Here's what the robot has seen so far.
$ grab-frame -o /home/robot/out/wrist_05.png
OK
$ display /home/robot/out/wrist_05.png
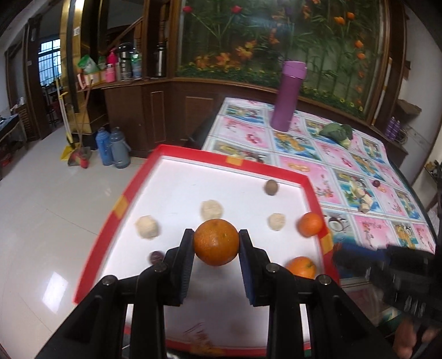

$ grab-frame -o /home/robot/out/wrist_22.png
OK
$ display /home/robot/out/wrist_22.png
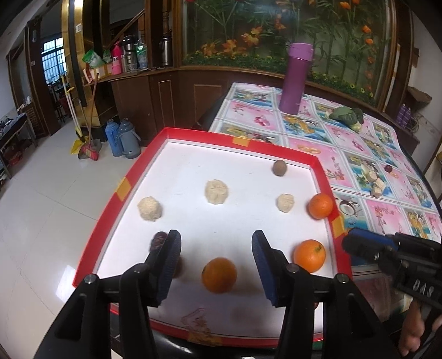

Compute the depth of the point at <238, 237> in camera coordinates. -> 17.7 cm.
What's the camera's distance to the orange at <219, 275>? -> 12.2 cm.
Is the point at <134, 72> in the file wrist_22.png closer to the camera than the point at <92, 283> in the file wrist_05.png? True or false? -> False.
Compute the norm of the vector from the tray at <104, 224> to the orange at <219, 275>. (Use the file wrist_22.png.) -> 12.5 cm.
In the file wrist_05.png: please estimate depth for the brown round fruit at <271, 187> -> 26.1 cm.
